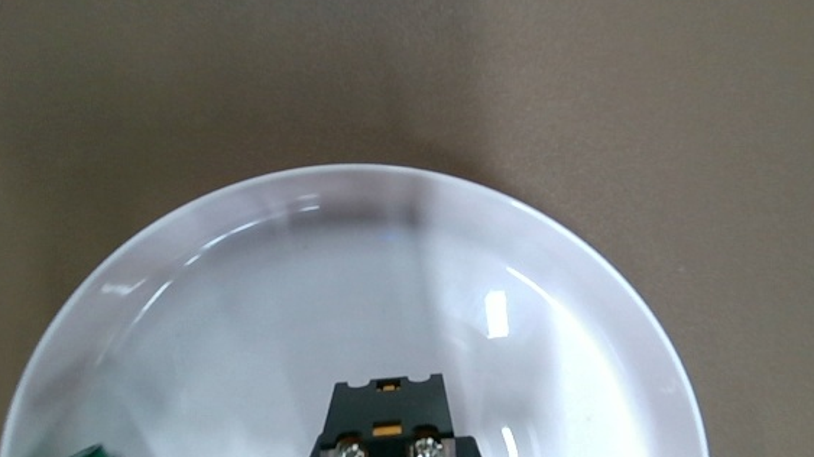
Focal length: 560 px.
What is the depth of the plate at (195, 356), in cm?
14.0
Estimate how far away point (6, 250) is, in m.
0.150
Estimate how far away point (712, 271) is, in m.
0.161
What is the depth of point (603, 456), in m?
0.157
